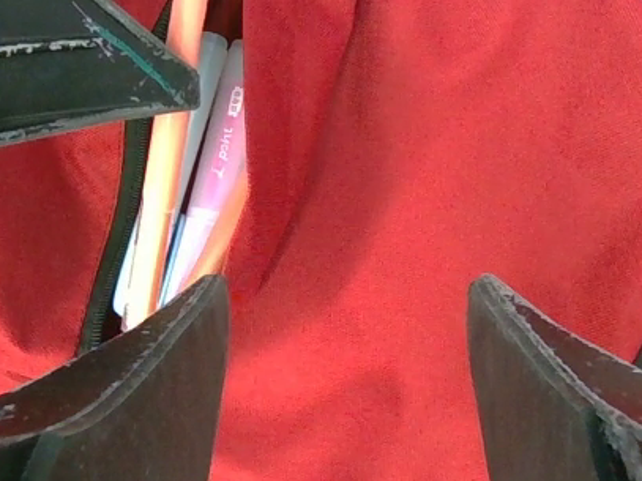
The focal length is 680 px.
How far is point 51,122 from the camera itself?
0.641 ft

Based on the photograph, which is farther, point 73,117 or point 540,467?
point 73,117

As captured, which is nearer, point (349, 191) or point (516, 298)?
point (516, 298)

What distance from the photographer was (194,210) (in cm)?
27.3

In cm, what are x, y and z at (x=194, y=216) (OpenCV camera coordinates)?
(-4.9, -1.0, 27.2)

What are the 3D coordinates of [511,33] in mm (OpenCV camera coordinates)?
(78, -85, 272)

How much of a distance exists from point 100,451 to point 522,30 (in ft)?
0.812

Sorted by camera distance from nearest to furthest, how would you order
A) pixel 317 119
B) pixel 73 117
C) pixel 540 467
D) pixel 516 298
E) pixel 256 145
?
pixel 540 467 < pixel 516 298 < pixel 73 117 < pixel 256 145 < pixel 317 119

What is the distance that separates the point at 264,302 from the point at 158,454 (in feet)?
0.650

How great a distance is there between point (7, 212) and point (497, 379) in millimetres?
212

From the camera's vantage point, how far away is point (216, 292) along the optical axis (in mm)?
137

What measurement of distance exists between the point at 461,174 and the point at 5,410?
0.769 feet

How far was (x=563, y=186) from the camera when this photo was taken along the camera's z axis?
273mm

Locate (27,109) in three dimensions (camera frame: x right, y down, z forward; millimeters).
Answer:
(-82, -37, 194)

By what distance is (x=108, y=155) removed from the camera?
0.279 metres

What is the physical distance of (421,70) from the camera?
28.3 centimetres

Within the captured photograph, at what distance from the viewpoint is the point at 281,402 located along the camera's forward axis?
0.957 ft

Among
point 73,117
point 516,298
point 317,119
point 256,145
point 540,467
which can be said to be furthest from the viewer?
point 317,119

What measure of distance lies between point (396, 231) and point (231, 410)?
103 mm

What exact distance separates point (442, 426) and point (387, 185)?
0.105 m

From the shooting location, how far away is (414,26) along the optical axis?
0.917 ft

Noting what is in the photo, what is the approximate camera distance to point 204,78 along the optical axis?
27.1cm

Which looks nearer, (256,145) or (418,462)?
(256,145)
